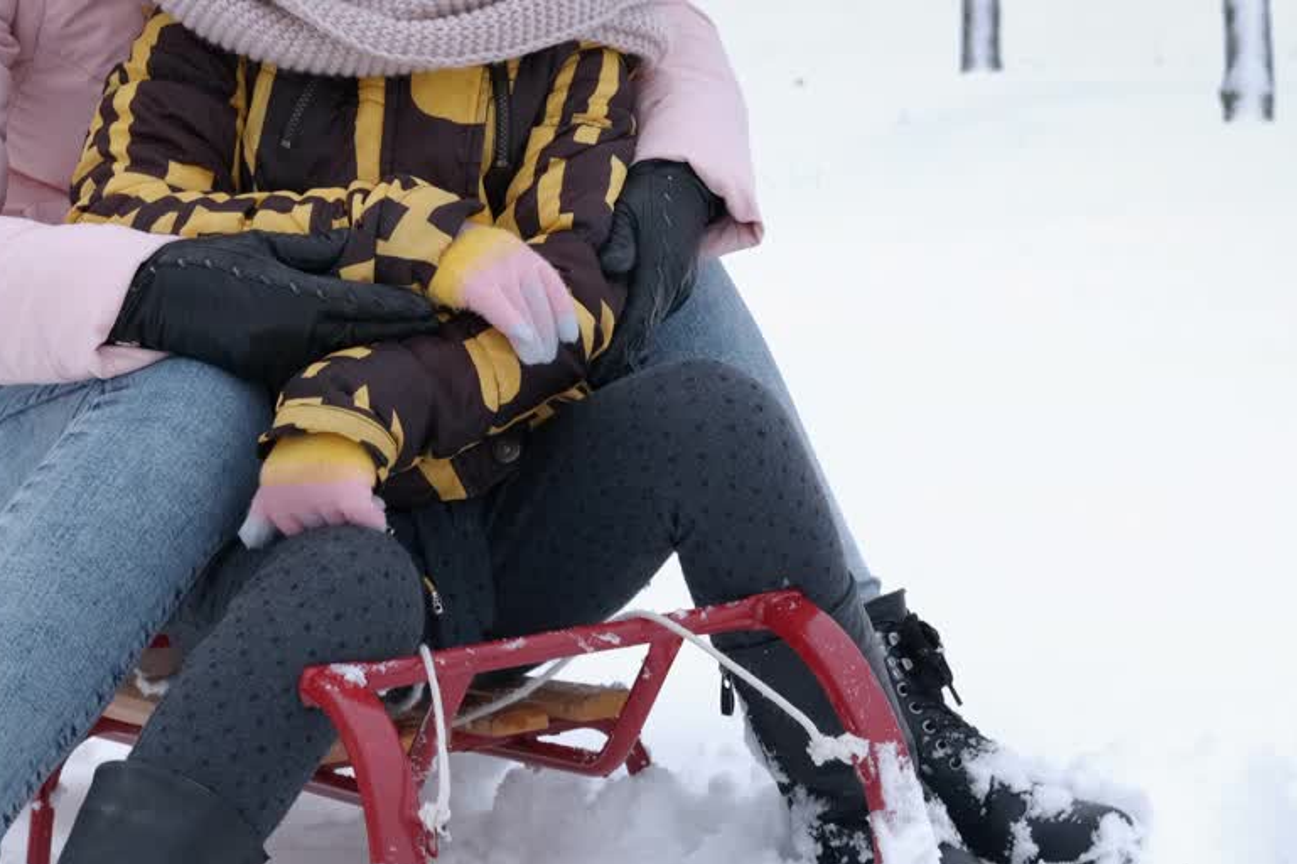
3D distance between the blue jeans seen at (112,559) and the gray polka dot leggings seen at (533,567) = 1.3 feet.
